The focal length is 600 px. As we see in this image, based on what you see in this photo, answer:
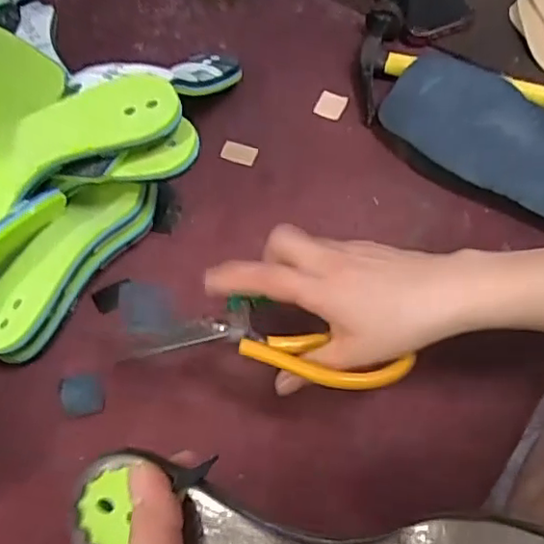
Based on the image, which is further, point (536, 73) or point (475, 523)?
point (536, 73)

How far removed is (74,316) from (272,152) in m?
0.226

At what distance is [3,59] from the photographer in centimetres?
49.4

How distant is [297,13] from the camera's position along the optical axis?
0.680 meters

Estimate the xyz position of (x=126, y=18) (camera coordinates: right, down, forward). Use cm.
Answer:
(-14.5, -25.5, 67.6)

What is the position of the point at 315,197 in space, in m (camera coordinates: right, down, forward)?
(0.040, -0.063, 0.541)

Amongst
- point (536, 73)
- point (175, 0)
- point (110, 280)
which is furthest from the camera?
point (175, 0)

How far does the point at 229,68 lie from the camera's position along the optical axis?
56.6 centimetres

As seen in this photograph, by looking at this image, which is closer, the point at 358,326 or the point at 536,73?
the point at 358,326

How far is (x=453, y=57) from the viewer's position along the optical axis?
24.12 inches

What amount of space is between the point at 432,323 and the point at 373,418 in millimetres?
99

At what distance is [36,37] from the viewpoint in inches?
23.08

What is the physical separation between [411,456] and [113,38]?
1.682ft

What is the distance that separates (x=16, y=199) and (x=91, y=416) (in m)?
0.157

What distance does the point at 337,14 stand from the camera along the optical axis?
66.9cm

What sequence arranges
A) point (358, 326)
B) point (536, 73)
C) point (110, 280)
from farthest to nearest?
point (536, 73) > point (110, 280) > point (358, 326)

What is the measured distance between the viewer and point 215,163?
0.551m

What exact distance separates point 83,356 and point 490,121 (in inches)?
15.62

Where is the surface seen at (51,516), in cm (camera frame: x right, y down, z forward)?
(-14.1, 15.9, 38.7)

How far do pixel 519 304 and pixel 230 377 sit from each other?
206mm

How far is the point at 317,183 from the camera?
1.798 ft

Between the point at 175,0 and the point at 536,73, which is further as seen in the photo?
the point at 175,0

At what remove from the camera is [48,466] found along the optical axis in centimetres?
40.8
